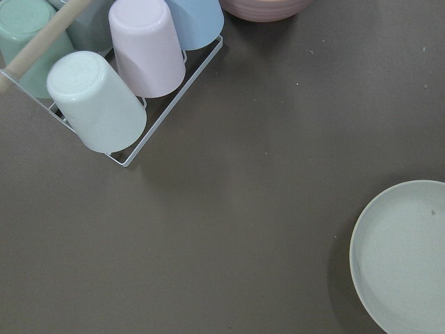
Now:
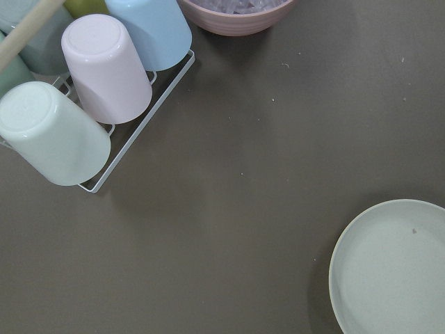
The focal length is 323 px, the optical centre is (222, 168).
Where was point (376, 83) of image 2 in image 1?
[398, 71]
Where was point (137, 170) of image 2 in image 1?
[166, 147]
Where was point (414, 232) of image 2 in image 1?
[433, 213]
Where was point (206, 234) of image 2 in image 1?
[231, 209]
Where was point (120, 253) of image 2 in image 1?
[149, 224]
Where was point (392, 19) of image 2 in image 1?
[414, 10]
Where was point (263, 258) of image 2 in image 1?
[285, 233]
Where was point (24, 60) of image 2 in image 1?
[70, 36]
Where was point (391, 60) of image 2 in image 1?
[413, 49]
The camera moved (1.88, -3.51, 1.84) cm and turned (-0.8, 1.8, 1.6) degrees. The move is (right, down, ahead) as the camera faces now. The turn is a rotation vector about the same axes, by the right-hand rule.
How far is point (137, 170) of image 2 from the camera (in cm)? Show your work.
Same point in image 1: (166, 147)
Lens distortion: small
With the camera's turn undone = (166, 147) rotated by (0.8, -1.8, -1.6) degrees = (155, 144)
Parallax in y = 144 - 170 = -26 px
Pixels from centre = 144 - 168 = -24 px
Depth = (focal length * move down - pixels from centre * move ahead) / parallax = (323 * (-3.51) - (-24) * 1.84) / (-26) = (-1133.73 - (-44.16)) / (-26) = -1089.57 / (-26) = 41.9 cm
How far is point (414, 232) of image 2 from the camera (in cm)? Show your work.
Same point in image 1: (433, 213)
Lens distortion: small
With the camera's turn undone = (433, 213) rotated by (0.8, -1.8, -1.6) degrees = (420, 202)
Parallax in y = 202 - 232 = -30 px
Pixels from centre = 202 - 168 = 34 px
Depth = (focal length * move down - pixels from centre * move ahead) / parallax = (323 * (-3.51) - 34 * 1.84) / (-30) = (-1133.73 - 62.56) / (-30) = -1196.29 / (-30) = 39.9 cm
